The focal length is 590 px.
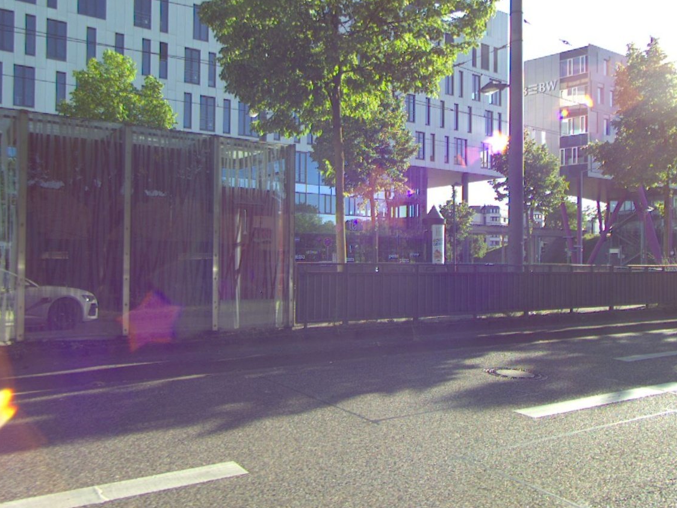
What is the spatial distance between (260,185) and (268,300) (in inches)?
63.7

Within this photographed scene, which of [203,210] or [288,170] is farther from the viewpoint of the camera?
[288,170]

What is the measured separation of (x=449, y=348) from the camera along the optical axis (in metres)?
9.36

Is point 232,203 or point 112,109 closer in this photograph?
point 232,203

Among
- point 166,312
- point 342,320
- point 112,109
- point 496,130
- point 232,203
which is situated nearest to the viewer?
point 166,312

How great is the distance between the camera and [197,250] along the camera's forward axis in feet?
26.1

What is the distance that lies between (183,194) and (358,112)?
3.61 meters

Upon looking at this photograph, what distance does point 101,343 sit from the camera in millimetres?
7007

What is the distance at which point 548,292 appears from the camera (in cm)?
1223

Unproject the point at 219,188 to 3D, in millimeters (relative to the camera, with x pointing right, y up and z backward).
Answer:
(-1663, 880, -8167)

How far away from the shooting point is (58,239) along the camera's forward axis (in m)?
6.90

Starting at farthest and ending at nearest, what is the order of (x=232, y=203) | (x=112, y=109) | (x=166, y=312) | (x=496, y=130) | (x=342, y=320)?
(x=496, y=130) → (x=112, y=109) → (x=342, y=320) → (x=232, y=203) → (x=166, y=312)

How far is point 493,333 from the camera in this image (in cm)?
1019

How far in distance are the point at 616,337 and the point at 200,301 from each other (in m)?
7.68

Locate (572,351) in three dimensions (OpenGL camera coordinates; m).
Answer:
(3.57, -1.43, -9.40)

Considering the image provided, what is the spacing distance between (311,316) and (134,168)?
3.29m

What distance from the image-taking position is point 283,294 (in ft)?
28.4

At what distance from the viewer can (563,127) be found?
79270mm

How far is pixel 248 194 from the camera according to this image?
841 centimetres

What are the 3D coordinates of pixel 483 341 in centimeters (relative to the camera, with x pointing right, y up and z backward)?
(236, -138, -995)

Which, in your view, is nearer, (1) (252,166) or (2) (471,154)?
(1) (252,166)

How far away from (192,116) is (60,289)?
4155cm

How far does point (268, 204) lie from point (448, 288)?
376 cm
